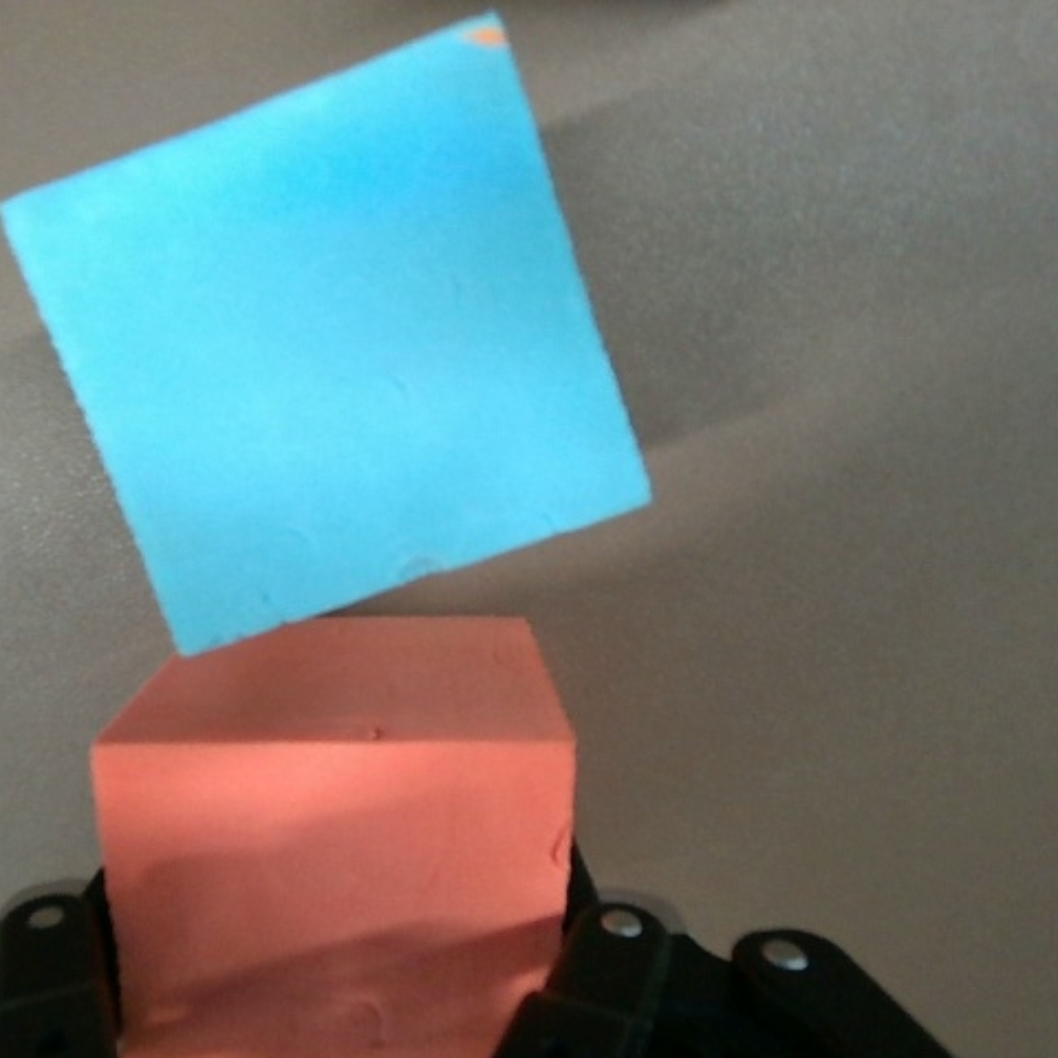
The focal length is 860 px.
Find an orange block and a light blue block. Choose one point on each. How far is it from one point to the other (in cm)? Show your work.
Orange block: pixel (338, 794), depth ≈ 10.8 cm
Light blue block: pixel (318, 314), depth ≈ 9.8 cm
Gap in the image plane ≈ 5.8 cm
Depth gap = 10.8 − 9.8 = 1.0 cm
Distance = √(gap in the image plane² + depth gap²) = √(5.8² + 1.0²) = 5.9 cm
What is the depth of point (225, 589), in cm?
10.4
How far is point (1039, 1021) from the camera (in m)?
0.18
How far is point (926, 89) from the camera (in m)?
0.15
